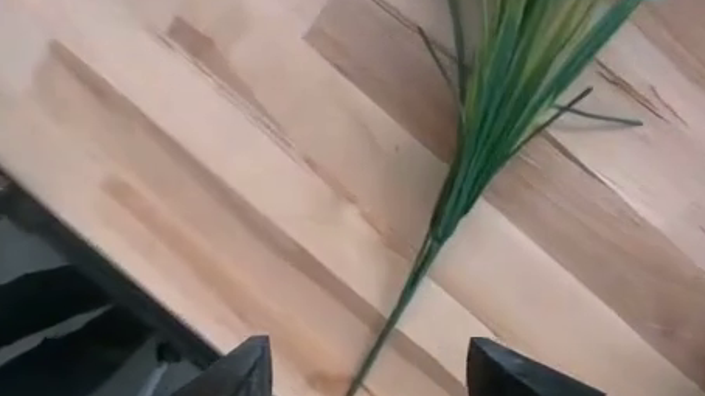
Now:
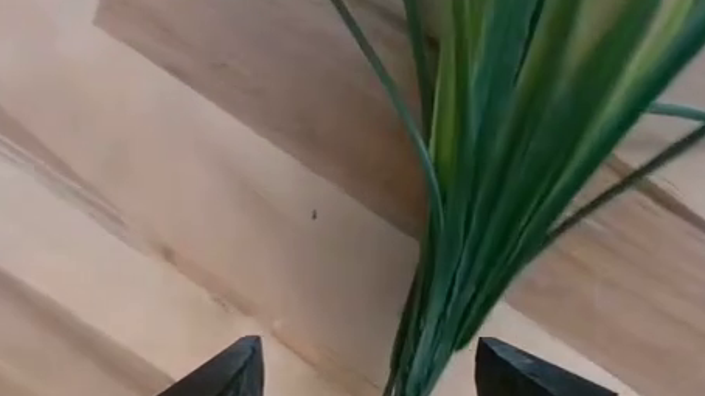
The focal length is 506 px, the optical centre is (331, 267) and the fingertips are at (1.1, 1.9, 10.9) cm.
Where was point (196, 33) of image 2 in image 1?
[354, 50]
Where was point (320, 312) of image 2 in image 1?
[392, 203]
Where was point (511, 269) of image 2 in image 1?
[489, 174]
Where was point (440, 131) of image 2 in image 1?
[467, 106]
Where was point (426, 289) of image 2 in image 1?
[452, 183]
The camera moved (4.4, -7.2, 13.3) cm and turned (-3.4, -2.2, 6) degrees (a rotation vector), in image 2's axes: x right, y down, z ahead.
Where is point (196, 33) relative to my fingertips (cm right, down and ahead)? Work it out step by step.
Match in image 1: (354, 50)
Lens distortion: small
Corrected for the turn = (354, 50) rotated by (3.4, 2.2, -6) degrees = (349, 11)
Disparity in x = 349 - 196 = 153 px
Pixels from centre = 349 - 331 = 18 px
Depth = (focal length * move right - pixels from centre * move ahead) / disparity = (506 * 4.4 - 18 * 13.3) / 153 = (2226.4 - 239.4) / 153 = 1987 / 153 = 13.0 cm
Right of the camera = (x - centre x) * depth / focal length = (196 - 331) * 13.0 / 506 = -3.5 cm
Down from the camera = (y - centre y) * depth / focal length = (33 - 267) * 13.0 / 506 = -6.0 cm
From the fingertips = (right, down, depth) - fingertips = (-3.5, -6.0, 13.0) - (1.1, 1.9, 10.9) = (-4.6, -7.9, 2.1) cm
Is that point where the fingertips would close? no
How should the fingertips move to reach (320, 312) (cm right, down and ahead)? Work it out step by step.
Match in image 1: (392, 203)
Lens distortion: small
Corrected for the turn = (392, 203) rotated by (3.4, 2.2, -6) degrees = (404, 165)
Disparity in y = 165 - 312 = -147 px
Pixels from centre = 165 - 267 = -102 px
Depth = (focal length * move down - pixels from centre * move ahead) / disparity = (506 * (-7.2) - (-102) * 13.3) / (-147) = (-3643.2 - (-1356.6)) / (-147) = -2286.6 / (-147) = 15.6 cm
Right of the camera = (x - centre x) * depth / focal length = (320 - 331) * 15.6 / 506 = -0.3 cm
Down from the camera = (y - centre y) * depth / focal length = (312 - 267) * 15.6 / 506 = 1.4 cm
From the fingertips = (right, down, depth) - fingertips = (-0.3, 1.4, 15.6) - (1.1, 1.9, 10.9) = (-1.4, -0.5, 4.7) cm
Is that point where the fingertips would close? no
